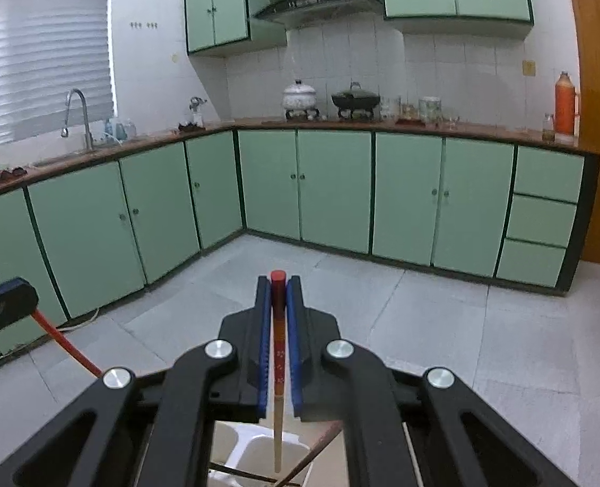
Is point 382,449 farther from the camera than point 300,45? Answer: nope
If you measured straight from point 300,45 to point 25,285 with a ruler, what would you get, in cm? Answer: 240 centimeters
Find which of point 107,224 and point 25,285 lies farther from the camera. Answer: point 107,224
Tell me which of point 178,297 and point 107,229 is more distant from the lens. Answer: point 178,297
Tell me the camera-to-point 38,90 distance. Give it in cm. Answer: 124 centimeters
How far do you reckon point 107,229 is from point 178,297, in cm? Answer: 50 centimeters
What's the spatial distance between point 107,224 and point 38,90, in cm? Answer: 95 centimeters
